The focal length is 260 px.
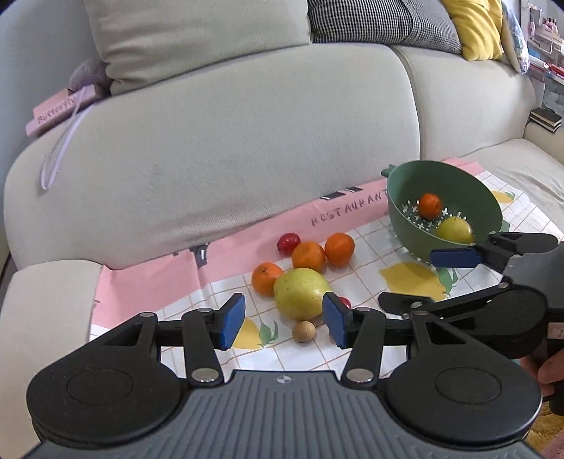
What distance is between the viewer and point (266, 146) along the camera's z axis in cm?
43.8

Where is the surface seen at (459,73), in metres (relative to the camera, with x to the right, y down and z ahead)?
(0.498, -0.460, 0.517)

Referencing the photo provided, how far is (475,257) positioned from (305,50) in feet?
1.542

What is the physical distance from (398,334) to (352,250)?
271 millimetres

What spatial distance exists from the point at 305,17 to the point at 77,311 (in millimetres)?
711

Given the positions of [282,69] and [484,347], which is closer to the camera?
[484,347]

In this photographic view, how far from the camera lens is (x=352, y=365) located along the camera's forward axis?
0.215 ft

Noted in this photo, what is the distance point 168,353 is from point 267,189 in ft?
1.042

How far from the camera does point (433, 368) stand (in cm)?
5.7

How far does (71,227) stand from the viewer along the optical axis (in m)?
0.373

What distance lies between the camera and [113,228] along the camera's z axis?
403 mm

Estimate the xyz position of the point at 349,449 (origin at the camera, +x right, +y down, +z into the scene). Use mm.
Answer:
(13, 42, 37)

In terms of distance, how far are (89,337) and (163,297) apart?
145 millimetres

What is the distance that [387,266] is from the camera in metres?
0.362

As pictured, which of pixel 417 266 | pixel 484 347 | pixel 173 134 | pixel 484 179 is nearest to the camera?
pixel 484 347

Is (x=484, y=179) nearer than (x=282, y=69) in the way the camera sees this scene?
No

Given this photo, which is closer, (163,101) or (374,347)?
(374,347)

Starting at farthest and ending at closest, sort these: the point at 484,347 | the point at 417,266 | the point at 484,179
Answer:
the point at 484,179 → the point at 417,266 → the point at 484,347

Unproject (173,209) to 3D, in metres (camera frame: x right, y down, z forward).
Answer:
(-0.193, -0.045, 0.426)

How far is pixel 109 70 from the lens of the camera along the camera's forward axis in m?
0.337

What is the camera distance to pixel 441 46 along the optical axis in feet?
1.607

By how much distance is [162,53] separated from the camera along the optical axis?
338 mm

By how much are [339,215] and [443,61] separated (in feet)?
1.815
